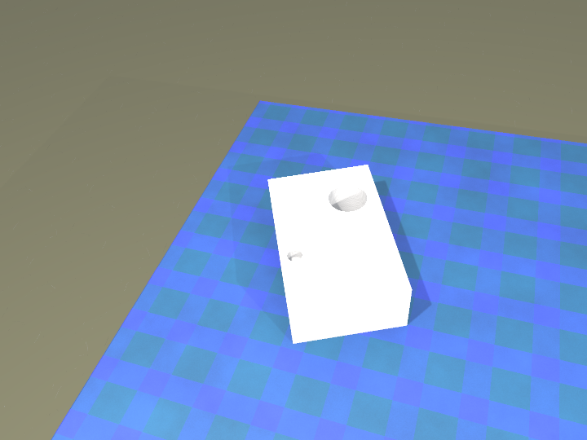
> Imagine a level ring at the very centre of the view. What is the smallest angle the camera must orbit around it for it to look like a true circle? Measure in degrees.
43
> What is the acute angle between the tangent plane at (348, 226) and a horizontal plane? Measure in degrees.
0
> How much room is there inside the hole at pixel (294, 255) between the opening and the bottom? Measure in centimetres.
0.9
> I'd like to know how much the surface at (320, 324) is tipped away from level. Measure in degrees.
90
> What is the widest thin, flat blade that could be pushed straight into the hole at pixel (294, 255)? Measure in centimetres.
1.2
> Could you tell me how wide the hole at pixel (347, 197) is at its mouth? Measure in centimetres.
3.4
